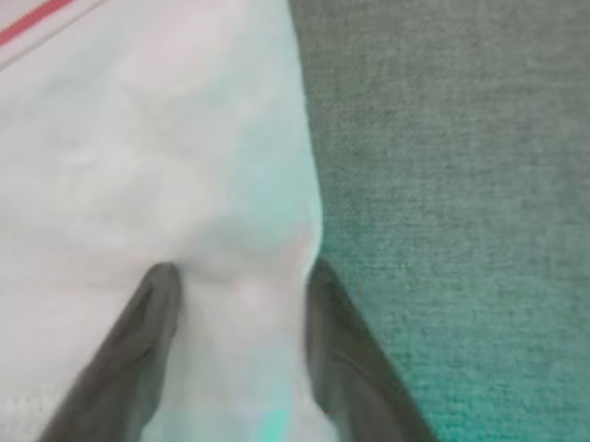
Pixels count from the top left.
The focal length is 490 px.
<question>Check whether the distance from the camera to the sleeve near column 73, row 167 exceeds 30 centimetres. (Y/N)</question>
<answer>N.</answer>
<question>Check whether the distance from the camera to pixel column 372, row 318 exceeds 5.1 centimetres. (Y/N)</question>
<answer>Y.</answer>
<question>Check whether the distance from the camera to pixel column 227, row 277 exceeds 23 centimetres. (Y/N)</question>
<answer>N.</answer>
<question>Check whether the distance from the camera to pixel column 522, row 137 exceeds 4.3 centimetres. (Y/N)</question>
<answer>Y.</answer>
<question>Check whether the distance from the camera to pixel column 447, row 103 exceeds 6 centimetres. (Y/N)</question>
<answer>Y.</answer>
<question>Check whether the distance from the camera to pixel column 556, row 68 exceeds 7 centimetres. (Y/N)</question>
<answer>Y.</answer>
